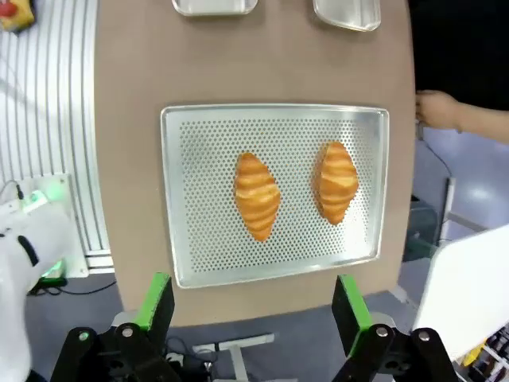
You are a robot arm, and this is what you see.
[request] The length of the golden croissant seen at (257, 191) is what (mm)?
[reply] 128 mm
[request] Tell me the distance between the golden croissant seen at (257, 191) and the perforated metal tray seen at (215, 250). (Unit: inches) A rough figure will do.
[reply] 5 in
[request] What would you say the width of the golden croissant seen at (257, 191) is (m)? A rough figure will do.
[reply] 0.07 m
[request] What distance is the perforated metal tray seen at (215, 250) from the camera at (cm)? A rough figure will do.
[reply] 49 cm
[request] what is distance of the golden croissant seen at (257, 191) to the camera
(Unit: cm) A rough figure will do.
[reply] 43 cm
